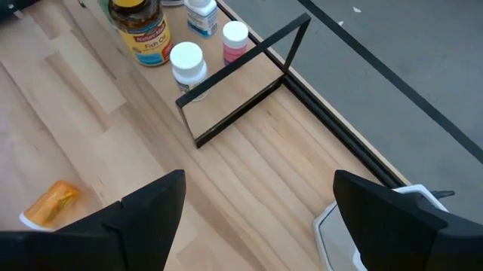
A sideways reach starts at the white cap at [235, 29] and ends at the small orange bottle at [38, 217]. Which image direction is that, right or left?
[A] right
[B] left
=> B
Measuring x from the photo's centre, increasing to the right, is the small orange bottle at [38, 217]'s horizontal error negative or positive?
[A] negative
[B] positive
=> A
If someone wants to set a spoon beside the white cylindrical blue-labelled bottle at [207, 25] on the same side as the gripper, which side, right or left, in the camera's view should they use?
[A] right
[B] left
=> A
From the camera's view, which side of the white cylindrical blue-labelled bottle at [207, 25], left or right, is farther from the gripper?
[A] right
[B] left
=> B
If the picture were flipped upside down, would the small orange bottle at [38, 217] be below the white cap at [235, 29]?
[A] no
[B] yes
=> A
